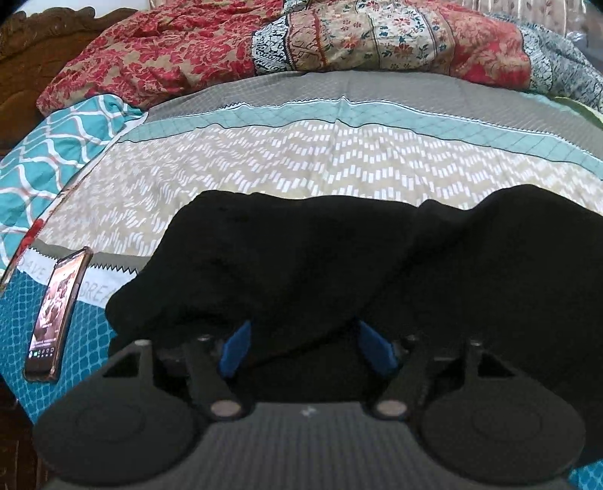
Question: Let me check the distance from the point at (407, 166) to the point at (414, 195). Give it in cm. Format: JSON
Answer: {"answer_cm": 4.8}

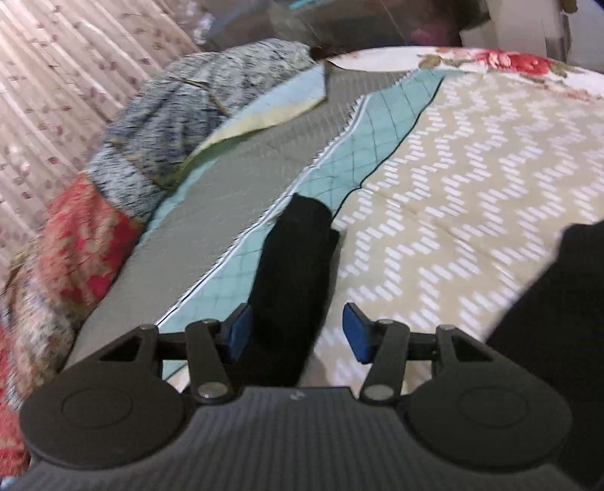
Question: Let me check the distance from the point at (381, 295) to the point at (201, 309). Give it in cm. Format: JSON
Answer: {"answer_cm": 19.2}

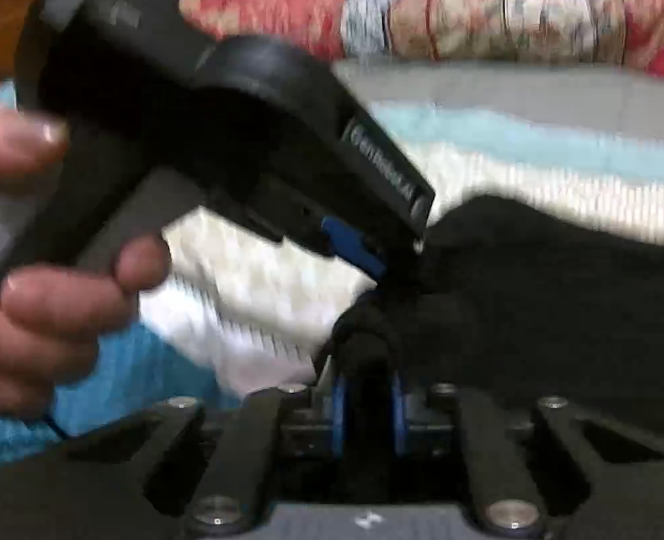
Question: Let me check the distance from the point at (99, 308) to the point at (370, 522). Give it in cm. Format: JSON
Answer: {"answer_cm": 10.0}

